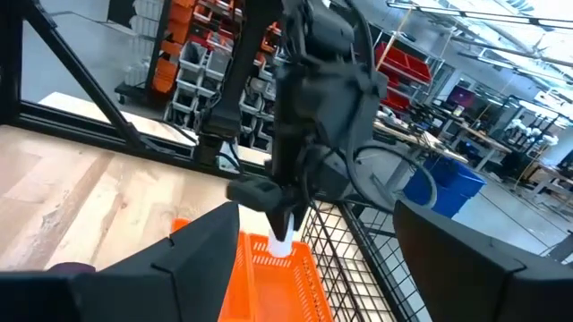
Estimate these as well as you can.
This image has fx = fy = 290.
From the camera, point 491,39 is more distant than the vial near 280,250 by 14.8 feet.
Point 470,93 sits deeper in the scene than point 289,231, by 15.6 feet.
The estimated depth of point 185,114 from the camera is 7.7 feet.
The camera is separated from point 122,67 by 9.4 feet.
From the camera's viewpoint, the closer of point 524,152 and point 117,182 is point 117,182.
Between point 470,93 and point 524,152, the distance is 4.5 feet.
